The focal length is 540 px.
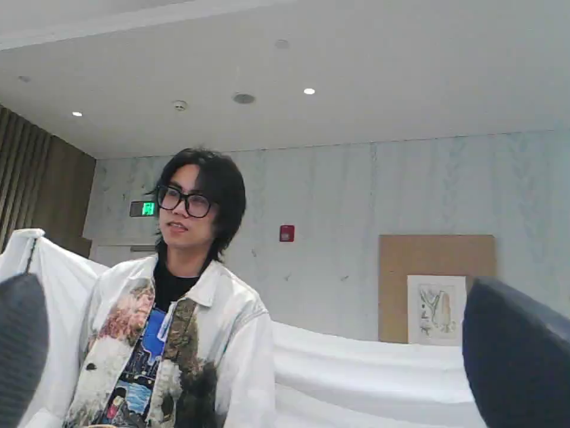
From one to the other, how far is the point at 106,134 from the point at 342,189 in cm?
209.0

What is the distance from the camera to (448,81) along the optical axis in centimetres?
326.5

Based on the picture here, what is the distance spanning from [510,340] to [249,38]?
10.236 ft

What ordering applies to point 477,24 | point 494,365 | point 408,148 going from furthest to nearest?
point 408,148 → point 477,24 → point 494,365

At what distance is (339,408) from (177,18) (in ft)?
7.848

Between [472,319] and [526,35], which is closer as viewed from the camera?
[472,319]

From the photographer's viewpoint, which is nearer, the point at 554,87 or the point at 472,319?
the point at 472,319

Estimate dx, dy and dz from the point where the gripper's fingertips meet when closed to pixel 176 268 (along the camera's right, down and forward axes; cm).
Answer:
(-19.5, 7.8, 86.8)

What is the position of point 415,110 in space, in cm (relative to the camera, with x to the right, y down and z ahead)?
(87.5, -69.6, 363.5)

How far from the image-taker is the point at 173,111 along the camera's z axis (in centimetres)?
402.9

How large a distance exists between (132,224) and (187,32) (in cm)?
228.9

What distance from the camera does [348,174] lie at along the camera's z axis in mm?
4191

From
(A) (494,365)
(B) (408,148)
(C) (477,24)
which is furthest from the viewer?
(B) (408,148)

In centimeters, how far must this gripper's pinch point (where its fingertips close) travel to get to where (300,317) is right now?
387.7

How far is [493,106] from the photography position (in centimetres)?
350.2

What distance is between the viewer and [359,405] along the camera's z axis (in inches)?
49.35

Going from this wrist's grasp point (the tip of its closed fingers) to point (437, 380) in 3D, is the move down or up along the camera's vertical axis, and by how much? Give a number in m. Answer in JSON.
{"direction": "down", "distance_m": 0.333}

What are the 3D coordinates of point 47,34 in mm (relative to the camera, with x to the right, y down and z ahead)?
(-1497, -1130, 3295)

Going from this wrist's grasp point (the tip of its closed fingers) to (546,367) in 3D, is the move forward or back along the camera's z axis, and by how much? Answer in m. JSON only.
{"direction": "back", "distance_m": 0.030}

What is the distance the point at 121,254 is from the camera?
4.790 m

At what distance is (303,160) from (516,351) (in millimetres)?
4323

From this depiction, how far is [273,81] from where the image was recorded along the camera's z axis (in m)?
3.467

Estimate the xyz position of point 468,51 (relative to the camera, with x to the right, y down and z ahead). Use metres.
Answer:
(0.998, -0.886, 2.964)

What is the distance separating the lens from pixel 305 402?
4.284 ft

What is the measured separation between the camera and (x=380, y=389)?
1.235 m

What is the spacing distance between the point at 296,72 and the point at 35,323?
131.82 inches

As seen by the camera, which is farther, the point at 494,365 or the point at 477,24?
the point at 477,24
